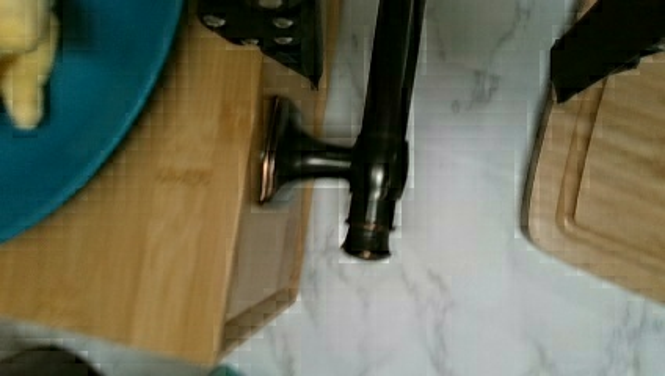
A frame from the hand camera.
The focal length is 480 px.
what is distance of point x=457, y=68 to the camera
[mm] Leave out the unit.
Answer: 305
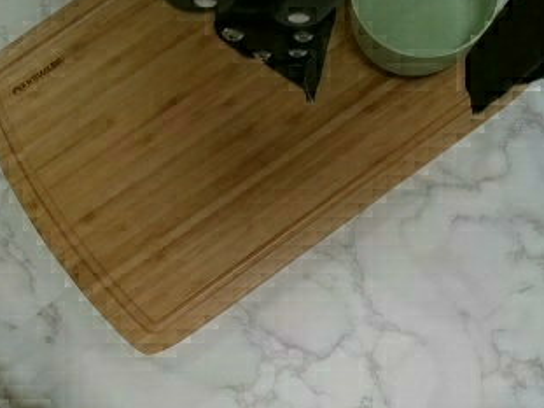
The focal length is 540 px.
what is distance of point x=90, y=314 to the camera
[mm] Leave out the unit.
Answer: 460
